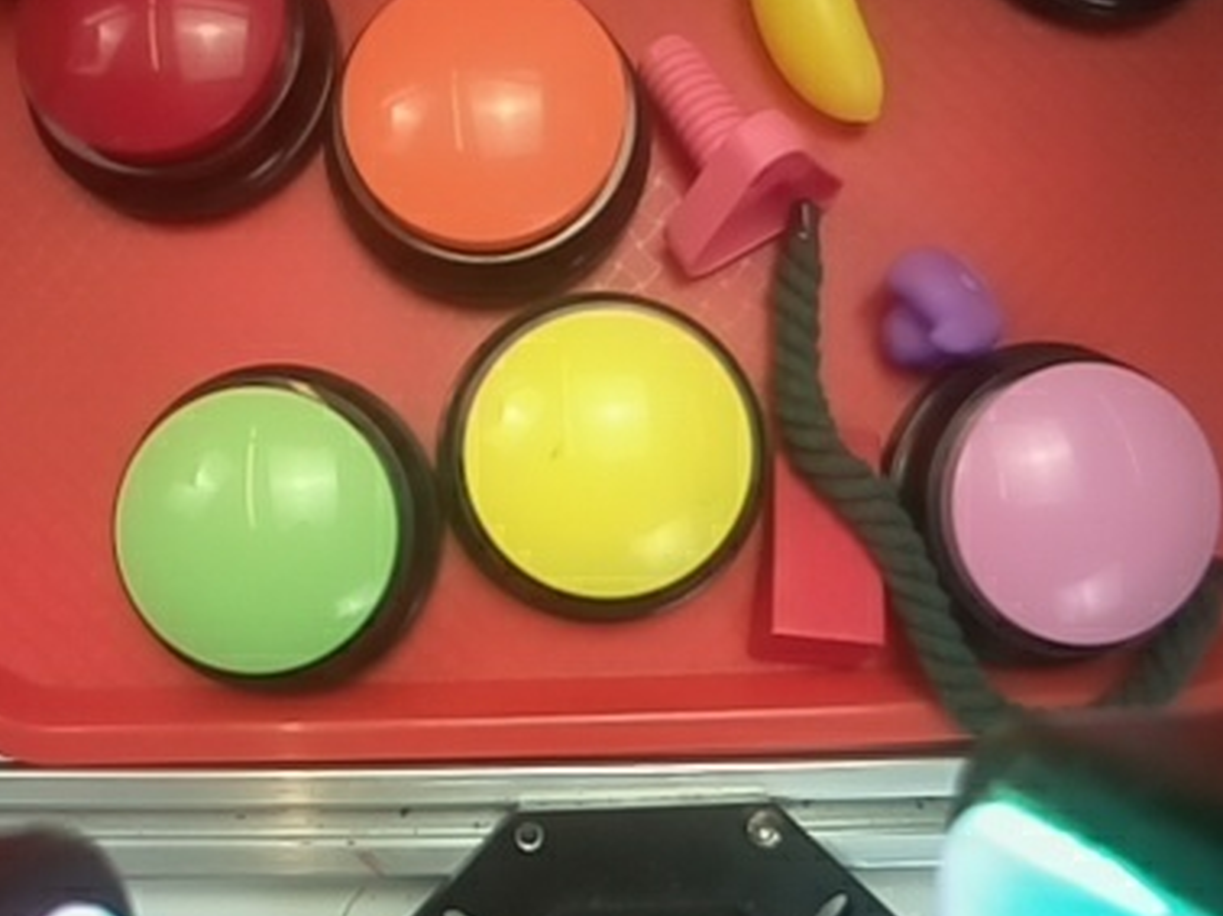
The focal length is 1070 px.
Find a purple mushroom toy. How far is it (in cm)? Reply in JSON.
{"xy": [936, 305], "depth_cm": 26.8}
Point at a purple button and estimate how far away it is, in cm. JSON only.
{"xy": [1085, 506], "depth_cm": 26.1}
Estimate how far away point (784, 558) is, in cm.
28.0
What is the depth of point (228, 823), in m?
0.289
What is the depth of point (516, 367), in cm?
26.3
